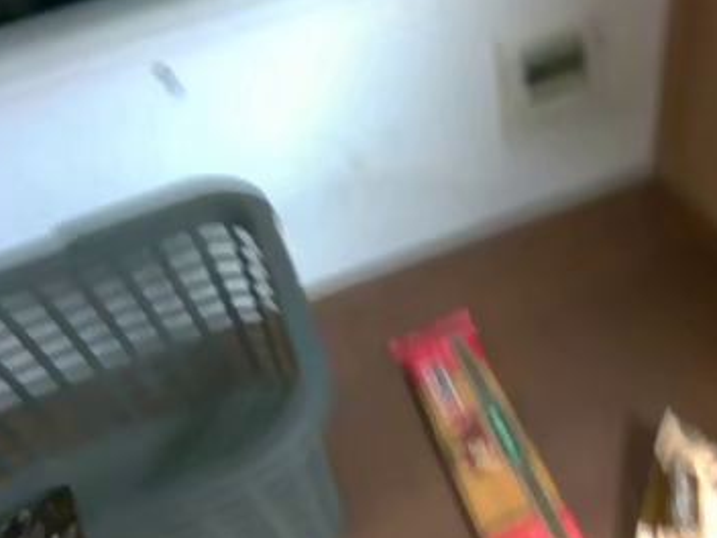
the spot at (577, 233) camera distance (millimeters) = 852
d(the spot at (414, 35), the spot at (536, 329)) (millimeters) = 356
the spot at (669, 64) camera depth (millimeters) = 795
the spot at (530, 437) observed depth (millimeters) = 670
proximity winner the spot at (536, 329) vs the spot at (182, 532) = spot at (182, 532)
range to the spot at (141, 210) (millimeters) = 615
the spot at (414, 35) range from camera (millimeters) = 688
